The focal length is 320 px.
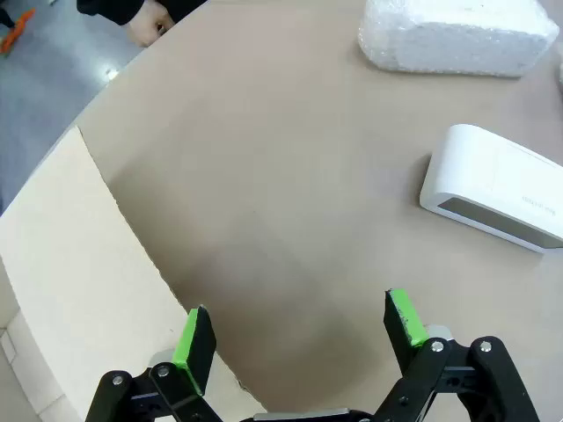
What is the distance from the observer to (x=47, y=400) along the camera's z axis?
0.272 metres

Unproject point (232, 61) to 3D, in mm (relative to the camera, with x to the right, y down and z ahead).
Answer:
(-46, -146, 279)

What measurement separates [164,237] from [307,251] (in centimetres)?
12.7

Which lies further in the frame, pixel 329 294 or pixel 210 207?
pixel 210 207

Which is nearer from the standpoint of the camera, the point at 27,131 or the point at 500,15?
the point at 500,15

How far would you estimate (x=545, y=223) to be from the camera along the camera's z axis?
0.491ft

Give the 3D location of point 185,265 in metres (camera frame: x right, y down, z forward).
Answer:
(-0.082, 0.045, 0.263)

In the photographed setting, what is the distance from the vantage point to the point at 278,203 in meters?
0.255

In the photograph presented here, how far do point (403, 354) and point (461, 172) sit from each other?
0.378 feet

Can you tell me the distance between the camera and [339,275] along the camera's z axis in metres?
0.240

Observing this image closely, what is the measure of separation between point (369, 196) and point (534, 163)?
5.07 inches

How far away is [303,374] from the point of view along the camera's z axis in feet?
0.771

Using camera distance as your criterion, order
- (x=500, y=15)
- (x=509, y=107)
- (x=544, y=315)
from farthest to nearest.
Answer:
(x=509, y=107) > (x=544, y=315) > (x=500, y=15)

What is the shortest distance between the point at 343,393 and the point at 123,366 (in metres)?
0.171

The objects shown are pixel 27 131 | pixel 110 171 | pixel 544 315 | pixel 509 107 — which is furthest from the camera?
pixel 27 131

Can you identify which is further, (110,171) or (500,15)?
(110,171)

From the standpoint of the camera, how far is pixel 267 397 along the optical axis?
0.237 meters

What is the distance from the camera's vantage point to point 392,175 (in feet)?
0.790

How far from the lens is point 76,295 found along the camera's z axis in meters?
0.158

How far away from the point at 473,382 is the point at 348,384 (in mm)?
168

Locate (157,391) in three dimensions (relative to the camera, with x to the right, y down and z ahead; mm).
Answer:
(-39, 57, 85)

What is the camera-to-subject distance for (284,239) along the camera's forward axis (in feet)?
0.821

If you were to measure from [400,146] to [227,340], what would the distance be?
0.705 ft
